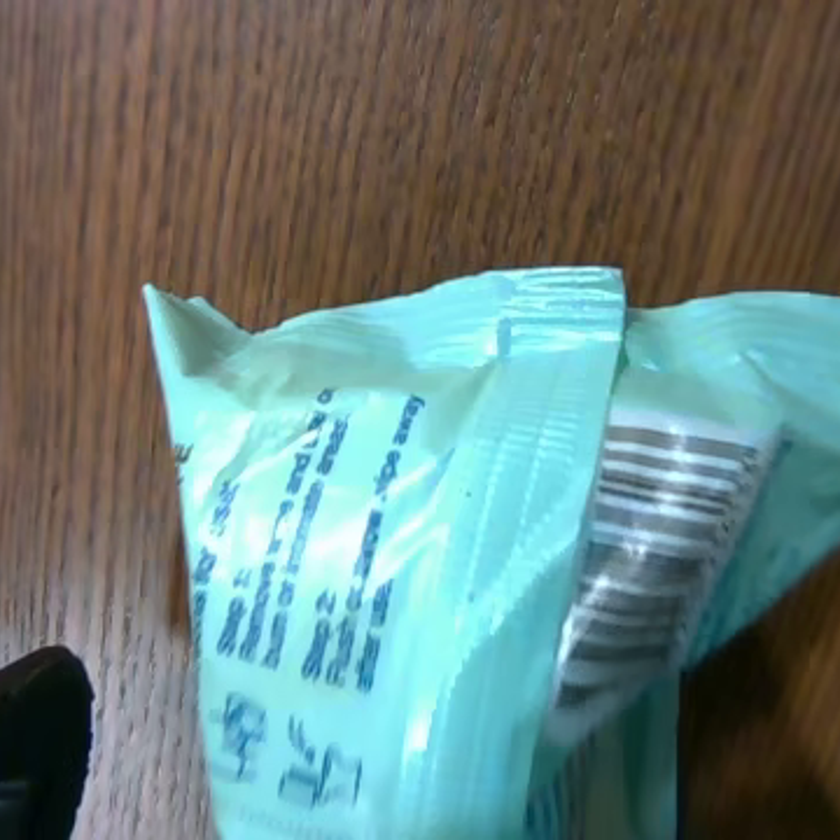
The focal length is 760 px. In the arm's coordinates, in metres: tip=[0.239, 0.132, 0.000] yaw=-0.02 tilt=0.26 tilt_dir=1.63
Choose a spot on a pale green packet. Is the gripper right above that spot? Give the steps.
Pale green packet: pixel (388, 423)
Going straight down, the gripper lands at: (507, 642)
Offset right in the picture ≈ -0.010 m
Offset up in the picture ≈ 0.039 m
Picture right, in the arm's axes = (cos(yaw), sin(yaw)) = (cos(-0.02), sin(-0.02)) = (1.000, -0.020)
Picture up, in the arm's axes = (-sin(yaw), cos(yaw)) = (0.020, 1.000)
Move = offset right * picture right + offset up * picture up = -0.010 * (1.000, -0.020) + 0.039 * (0.020, 1.000) = (-0.009, 0.039) m
New position = tip + move = (0.239, 0.132) + (-0.009, 0.039) = (0.230, 0.171) m
Distance to move = sqrt((-0.009)^2 + 0.039^2) = 0.040 m
Lined up (within 0.02 m)? 0.040 >= 0.02, so no
